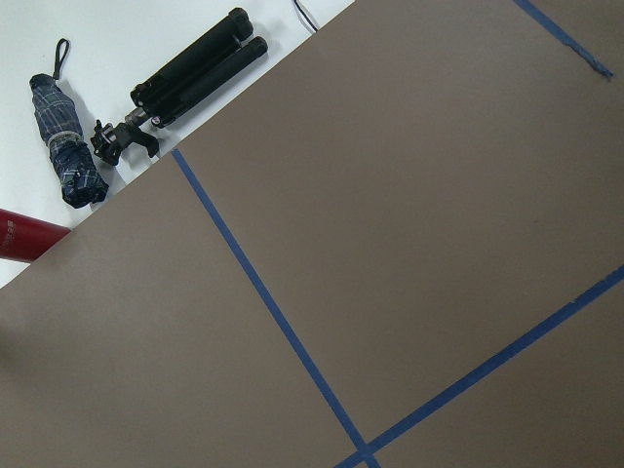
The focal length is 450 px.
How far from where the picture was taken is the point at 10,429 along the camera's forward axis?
1.764 feet

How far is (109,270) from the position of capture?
0.544 m

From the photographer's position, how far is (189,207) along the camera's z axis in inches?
20.93

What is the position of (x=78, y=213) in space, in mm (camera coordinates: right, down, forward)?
(-356, -36, 690)

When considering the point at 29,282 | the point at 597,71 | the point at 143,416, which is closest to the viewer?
the point at 597,71

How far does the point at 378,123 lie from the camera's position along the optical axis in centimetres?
49.0

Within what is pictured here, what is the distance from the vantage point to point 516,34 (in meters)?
0.469

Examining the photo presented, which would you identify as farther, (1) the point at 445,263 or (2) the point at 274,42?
(2) the point at 274,42

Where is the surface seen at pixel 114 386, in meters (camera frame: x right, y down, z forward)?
(-0.224, 0.170, 0.513)

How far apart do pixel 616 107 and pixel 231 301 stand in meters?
0.430

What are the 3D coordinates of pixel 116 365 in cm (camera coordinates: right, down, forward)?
(-22.4, 14.7, 51.7)

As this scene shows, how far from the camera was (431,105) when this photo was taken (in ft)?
1.569

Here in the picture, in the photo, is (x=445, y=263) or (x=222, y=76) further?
(x=222, y=76)

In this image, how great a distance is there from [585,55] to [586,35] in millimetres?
22

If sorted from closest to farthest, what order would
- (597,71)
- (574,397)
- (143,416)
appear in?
(574,397), (597,71), (143,416)

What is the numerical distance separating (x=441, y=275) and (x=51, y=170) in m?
0.623

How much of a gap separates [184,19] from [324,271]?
484 millimetres

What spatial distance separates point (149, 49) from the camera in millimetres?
709

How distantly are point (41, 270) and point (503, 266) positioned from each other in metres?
0.541

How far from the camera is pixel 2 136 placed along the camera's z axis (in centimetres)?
75.6

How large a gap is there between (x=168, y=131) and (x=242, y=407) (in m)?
0.417

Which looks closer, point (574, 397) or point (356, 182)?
point (574, 397)

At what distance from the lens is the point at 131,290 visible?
531mm
